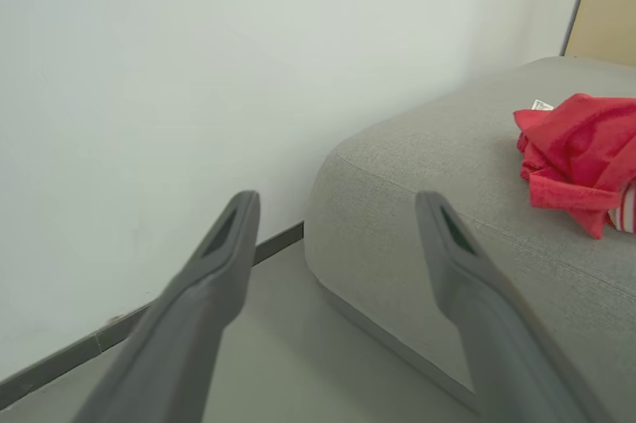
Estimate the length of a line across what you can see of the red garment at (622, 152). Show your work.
Actual size ~ 14.6 cm
Endpoints: (620, 98), (627, 231)
Size in pixels = sqrt((627 - 620)**2 + (231 - 98)**2) = 133 px
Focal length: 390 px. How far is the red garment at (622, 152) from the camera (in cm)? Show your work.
Depth = focal length * actual size / size in pixels = 390 * 14.6 / 133 = 42.8 cm
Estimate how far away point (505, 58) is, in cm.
154.2
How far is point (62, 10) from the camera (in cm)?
48.3
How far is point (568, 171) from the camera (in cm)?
46.3
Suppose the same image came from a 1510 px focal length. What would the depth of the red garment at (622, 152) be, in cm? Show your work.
Depth = focal length * actual size / size in pixels = 1510 * 14.6 / 133 = 165.8 cm
